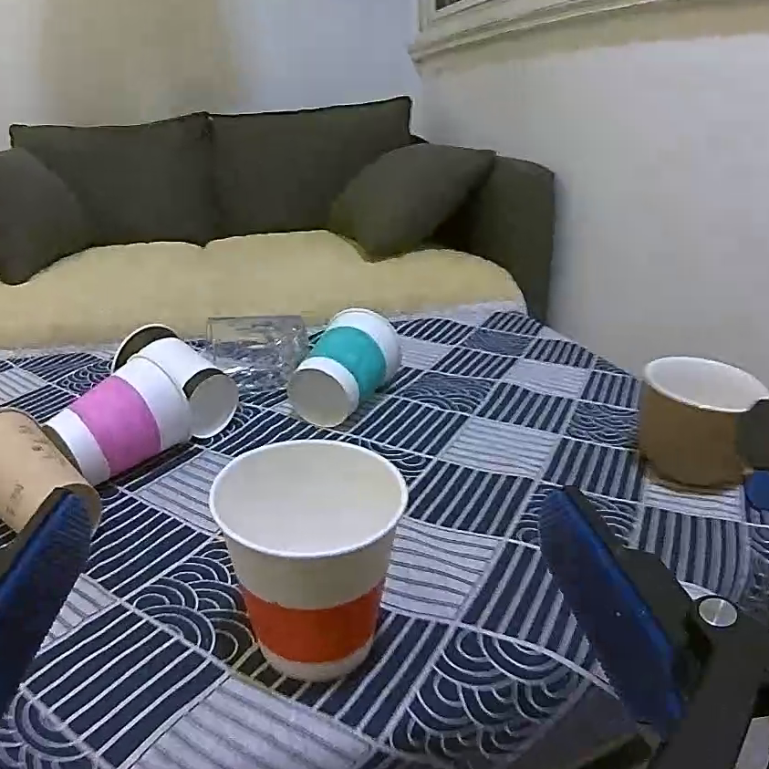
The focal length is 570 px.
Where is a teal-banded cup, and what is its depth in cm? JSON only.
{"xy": [353, 358], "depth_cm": 44.2}
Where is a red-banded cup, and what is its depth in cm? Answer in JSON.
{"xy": [307, 514], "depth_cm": 20.8}
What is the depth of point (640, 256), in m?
0.831
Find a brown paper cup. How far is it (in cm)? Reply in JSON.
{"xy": [8, 465], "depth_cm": 28.6}
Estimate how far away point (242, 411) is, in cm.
47.0
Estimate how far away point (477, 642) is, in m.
0.225
